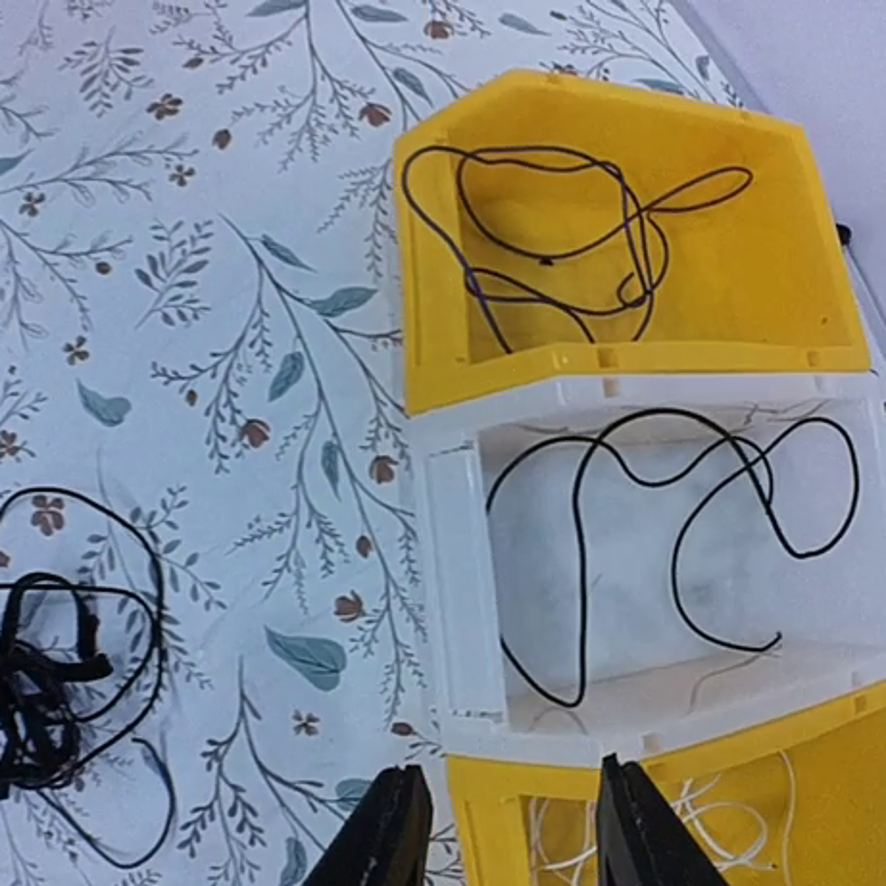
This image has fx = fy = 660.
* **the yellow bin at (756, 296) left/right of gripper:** Right
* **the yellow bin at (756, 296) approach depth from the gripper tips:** 9.1 in
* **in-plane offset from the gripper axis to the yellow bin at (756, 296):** 4.8 in to the right, then 1.3 in up
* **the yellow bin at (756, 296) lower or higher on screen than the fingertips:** Higher
